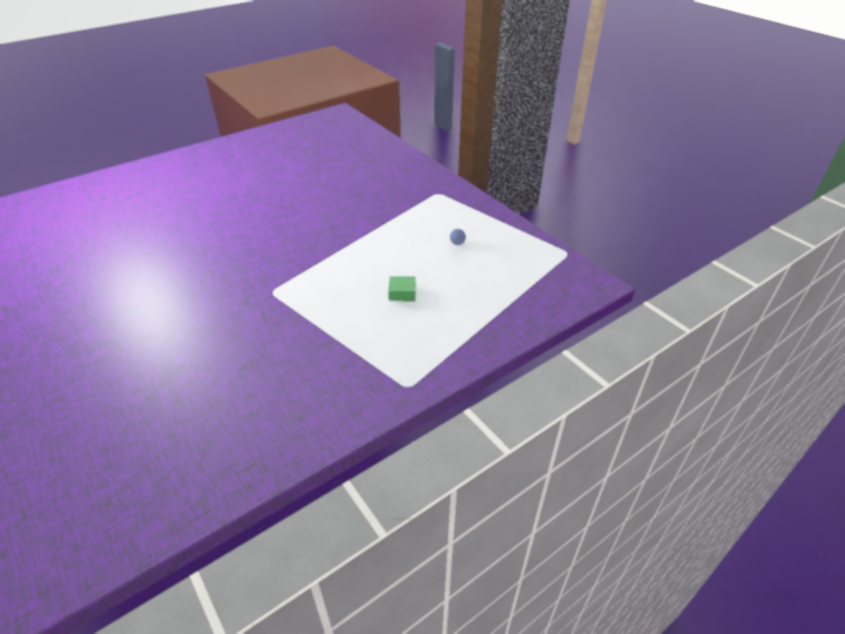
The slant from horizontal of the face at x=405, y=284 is 1 deg.
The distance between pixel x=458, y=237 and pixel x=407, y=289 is 163 mm.
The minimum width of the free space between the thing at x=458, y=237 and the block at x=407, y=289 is 124 mm.
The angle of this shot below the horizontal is 43 deg.
